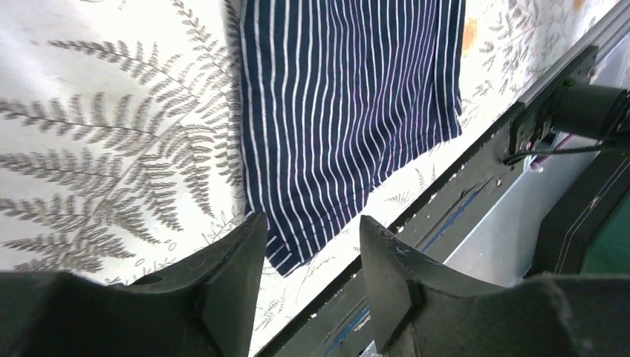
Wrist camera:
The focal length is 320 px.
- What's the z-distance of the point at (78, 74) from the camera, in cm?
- 12.0 centimetres
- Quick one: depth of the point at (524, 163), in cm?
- 44.1 centimetres
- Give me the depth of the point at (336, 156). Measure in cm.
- 21.0 centimetres
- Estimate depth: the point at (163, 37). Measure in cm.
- 13.3 centimetres
